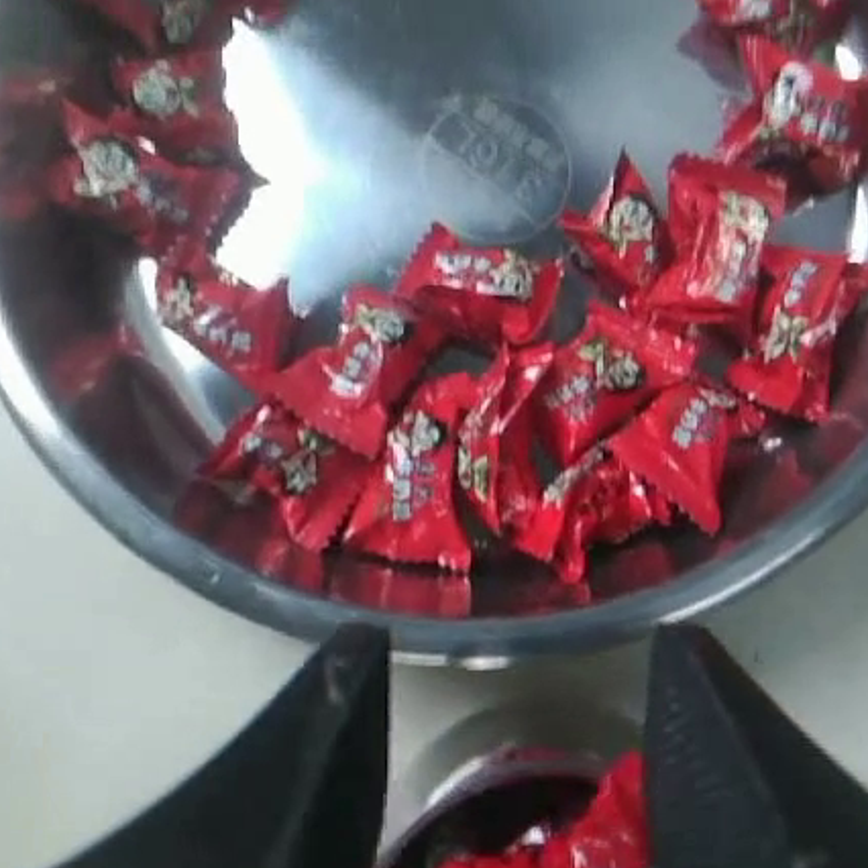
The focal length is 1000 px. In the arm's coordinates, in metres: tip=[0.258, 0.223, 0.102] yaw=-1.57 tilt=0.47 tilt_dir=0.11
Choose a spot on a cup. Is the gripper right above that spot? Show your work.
Cup: at (473, 799)
Spot straight below the gripper: (538, 633)
Error right in the image: about -0.009 m
Error up in the image: about -0.022 m
Image right, in the arm's axes = (cos(yaw), sin(yaw)) = (cos(-1.57), sin(-1.57)) = (0.001, -1.000)
Image up, in the arm's axes = (-sin(yaw), cos(yaw)) = (1.000, 0.001)
Move = error right * image right + error up * image up = -0.009 * (0.001, -1.000) + (-0.022) * (1.000, 0.001) = (-0.022, 0.009) m
Target = tip + move = (0.258, 0.223) + (-0.022, 0.009) = (0.236, 0.232) m
Length of the move = sqrt((-0.022)^2 + 0.009^2) = 0.024 m
Lined up (within 0.02 m)? 0.024 >= 0.02, so no
